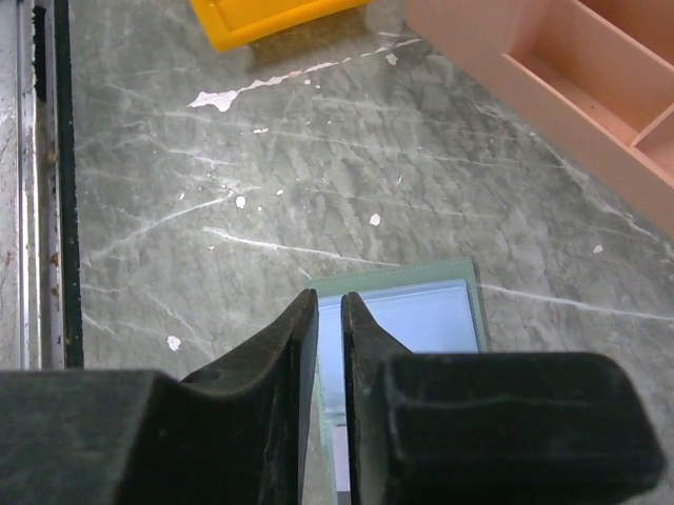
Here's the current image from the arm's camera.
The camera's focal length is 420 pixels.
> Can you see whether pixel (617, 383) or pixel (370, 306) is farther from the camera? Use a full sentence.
Checking pixel (617, 383) against pixel (370, 306), the farther from the camera turns out to be pixel (370, 306).
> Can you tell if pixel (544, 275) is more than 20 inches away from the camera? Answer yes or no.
No.
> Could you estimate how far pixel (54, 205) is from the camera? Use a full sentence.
Seen from the camera, pixel (54, 205) lies at a depth of 12.6 inches.
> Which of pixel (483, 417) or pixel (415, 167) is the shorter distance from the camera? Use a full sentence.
Between pixel (483, 417) and pixel (415, 167), the one that comes first in depth is pixel (483, 417).
